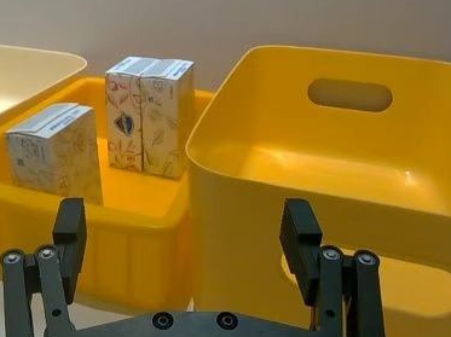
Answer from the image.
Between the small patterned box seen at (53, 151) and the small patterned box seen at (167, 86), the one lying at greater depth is the small patterned box seen at (167, 86).
